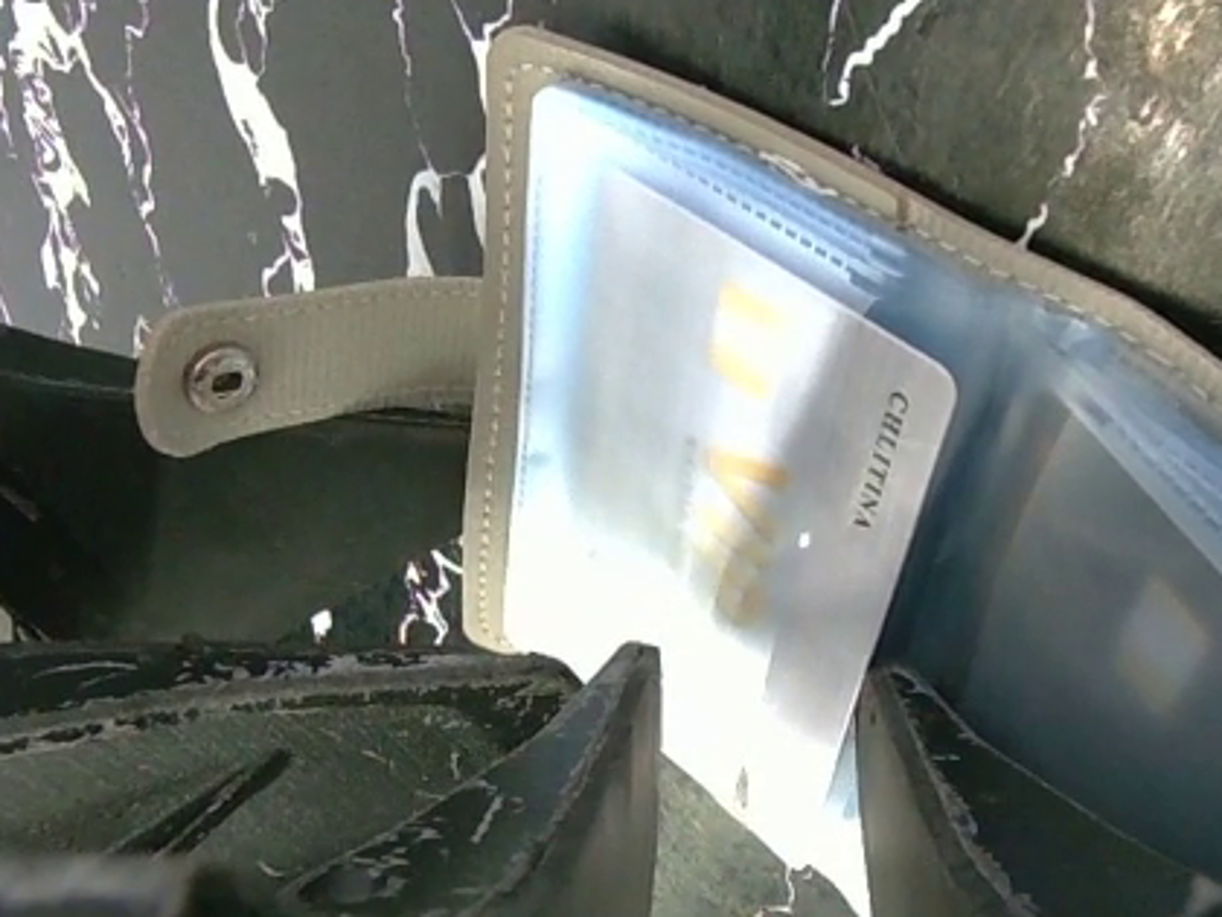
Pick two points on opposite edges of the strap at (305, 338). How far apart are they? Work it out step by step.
Real size ~ 1.8 cm
Endpoints: (298, 294), (320, 417)
Size in the image = sqrt((320 - 298)**2 + (417 - 294)**2) = 125 px
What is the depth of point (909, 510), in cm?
12.3
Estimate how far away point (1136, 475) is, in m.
0.10
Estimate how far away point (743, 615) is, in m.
0.15
